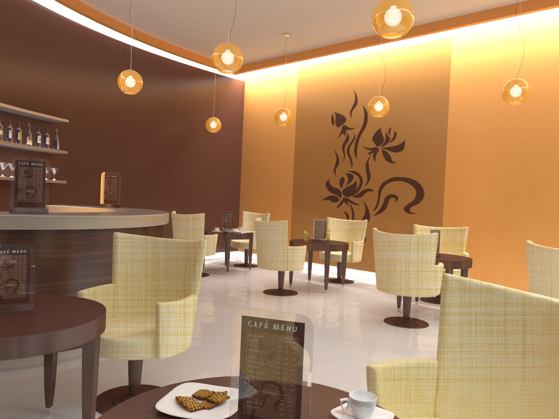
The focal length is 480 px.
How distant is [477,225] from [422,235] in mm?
2696

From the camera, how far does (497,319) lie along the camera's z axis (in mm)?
1852

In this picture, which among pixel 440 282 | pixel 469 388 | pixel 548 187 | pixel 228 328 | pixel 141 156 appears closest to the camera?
pixel 469 388

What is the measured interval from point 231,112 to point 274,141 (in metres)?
1.18

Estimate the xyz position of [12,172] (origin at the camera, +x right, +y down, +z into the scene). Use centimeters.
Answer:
(-194, -27, 352)

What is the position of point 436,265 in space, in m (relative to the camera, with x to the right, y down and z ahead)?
(1.62, 0.58, 4.99)

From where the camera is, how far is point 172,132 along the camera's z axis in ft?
30.0

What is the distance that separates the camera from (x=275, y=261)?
6303mm

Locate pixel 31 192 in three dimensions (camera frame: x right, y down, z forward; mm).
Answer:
(-1839, -123, 3589)

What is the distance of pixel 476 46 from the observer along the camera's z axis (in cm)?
716

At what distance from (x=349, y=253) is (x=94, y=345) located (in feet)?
18.7

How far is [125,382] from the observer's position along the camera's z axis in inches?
129

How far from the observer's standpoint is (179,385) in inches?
59.4

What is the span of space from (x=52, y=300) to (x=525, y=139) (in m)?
6.32

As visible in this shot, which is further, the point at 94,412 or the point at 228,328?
the point at 228,328

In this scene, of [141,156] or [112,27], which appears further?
[141,156]

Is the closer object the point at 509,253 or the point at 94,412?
the point at 94,412

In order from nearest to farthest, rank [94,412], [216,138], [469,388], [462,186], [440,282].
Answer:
[469,388], [94,412], [440,282], [462,186], [216,138]

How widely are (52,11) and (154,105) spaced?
7.69ft

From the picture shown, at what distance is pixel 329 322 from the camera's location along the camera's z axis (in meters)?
5.16

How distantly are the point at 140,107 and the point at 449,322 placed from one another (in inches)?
300

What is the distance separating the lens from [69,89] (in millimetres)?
7191

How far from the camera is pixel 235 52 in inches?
181
